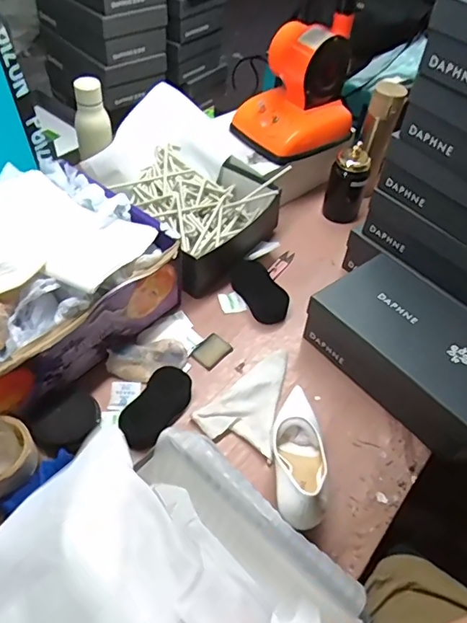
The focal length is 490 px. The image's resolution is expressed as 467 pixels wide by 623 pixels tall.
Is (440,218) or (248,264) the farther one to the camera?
(248,264)

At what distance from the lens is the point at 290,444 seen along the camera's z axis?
2.264ft

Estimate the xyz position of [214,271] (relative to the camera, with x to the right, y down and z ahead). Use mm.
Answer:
(-35, -72, 885)

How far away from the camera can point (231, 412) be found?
0.72 m

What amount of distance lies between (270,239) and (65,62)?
66.4 cm

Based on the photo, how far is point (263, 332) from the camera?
848 mm

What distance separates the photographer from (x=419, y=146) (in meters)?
0.70

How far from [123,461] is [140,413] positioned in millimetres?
274

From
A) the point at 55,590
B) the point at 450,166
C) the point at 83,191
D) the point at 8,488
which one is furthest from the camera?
the point at 83,191

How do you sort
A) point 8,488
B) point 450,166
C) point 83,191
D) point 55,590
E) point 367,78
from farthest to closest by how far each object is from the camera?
1. point 367,78
2. point 83,191
3. point 450,166
4. point 8,488
5. point 55,590

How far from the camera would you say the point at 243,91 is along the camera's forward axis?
132.5cm

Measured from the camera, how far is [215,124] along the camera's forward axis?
1026 mm

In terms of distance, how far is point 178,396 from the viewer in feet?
2.37

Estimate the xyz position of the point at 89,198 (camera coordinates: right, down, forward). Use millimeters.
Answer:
(-233, -182, 790)

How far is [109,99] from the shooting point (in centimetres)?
109.3

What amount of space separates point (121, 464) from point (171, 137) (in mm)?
781

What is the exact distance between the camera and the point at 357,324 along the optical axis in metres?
0.73

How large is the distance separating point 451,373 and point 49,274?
1.846ft

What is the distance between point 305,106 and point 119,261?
504 mm

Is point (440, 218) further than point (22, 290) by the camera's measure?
Yes

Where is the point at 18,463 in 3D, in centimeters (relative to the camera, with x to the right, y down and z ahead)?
(-25.6, 18.1, 58.3)

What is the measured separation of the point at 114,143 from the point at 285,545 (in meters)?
0.82

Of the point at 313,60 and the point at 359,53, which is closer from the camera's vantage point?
the point at 313,60
